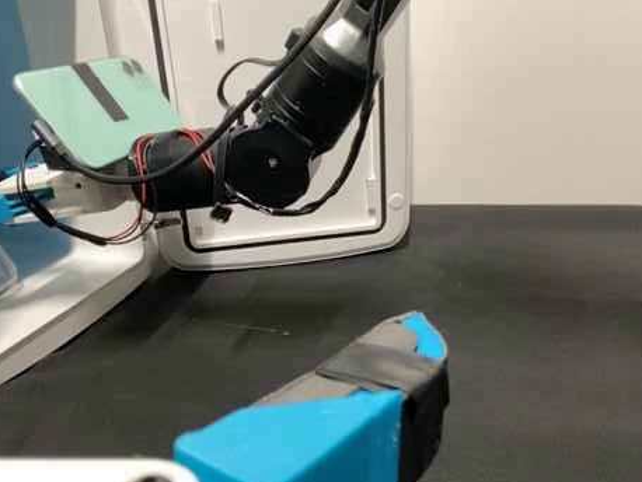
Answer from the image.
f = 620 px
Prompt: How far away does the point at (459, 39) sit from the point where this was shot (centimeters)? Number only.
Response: 71.6

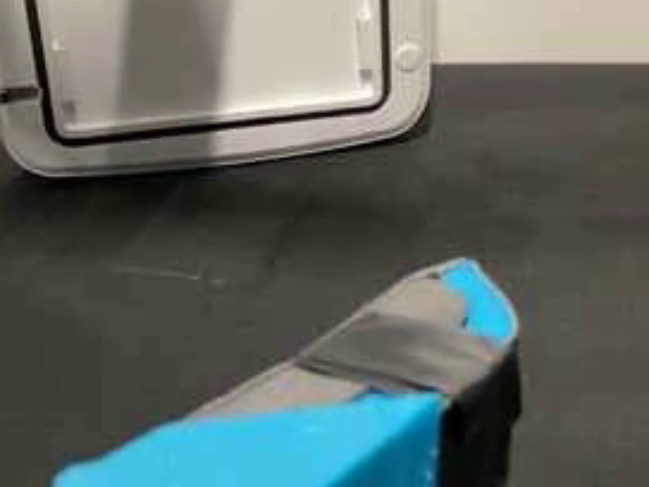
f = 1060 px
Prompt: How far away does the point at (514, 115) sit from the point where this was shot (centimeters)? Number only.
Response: 68.9

